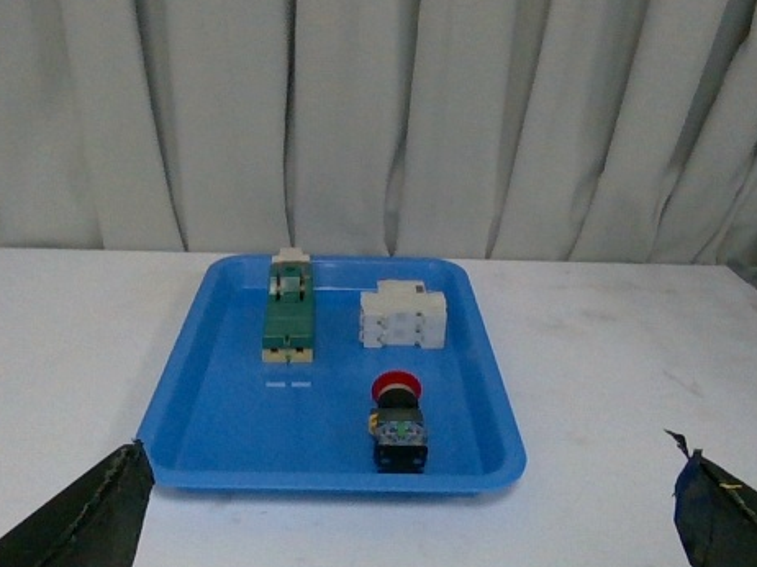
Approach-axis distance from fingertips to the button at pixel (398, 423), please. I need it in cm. About 28.3cm
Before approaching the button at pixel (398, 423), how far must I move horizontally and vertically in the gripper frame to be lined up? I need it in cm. Right: 3.0cm, then down: 22.9cm
